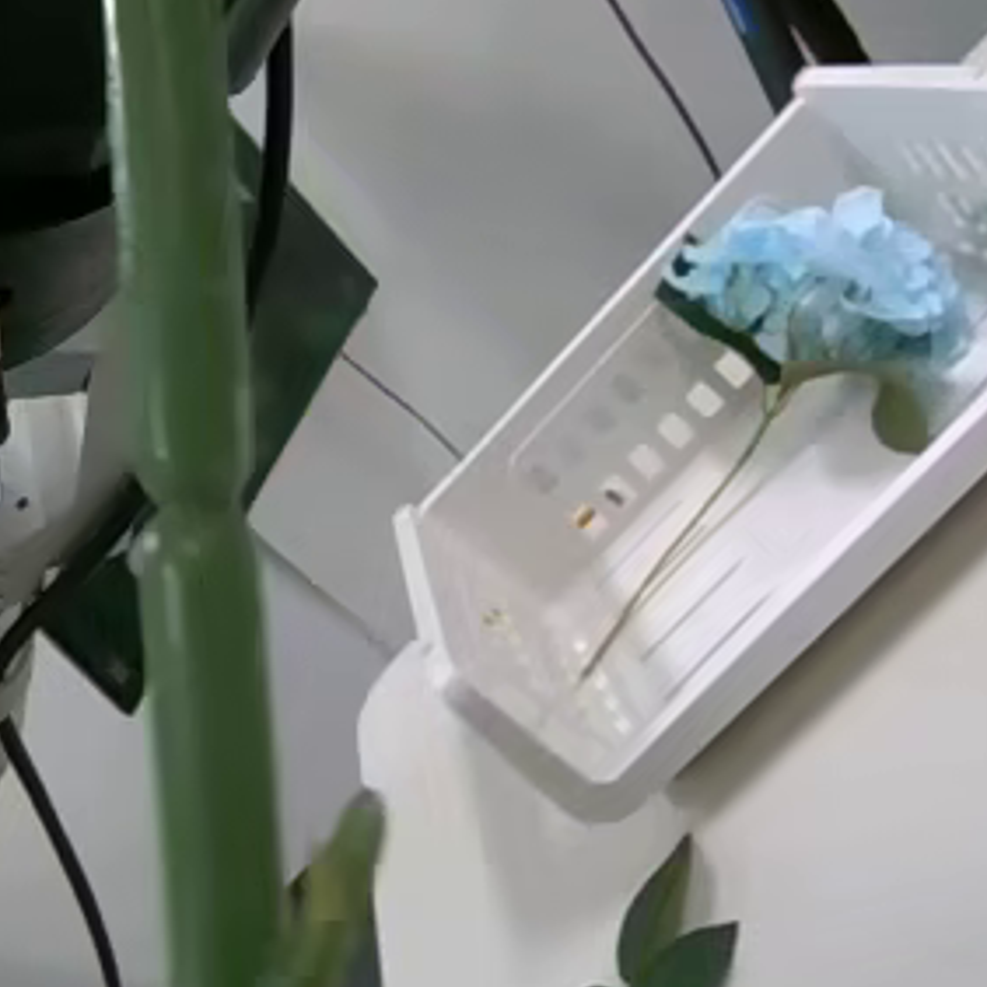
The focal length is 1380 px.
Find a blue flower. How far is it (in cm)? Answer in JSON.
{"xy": [852, 281], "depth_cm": 68.2}
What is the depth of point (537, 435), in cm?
83.2
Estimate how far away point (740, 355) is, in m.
0.75
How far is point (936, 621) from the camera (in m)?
0.57
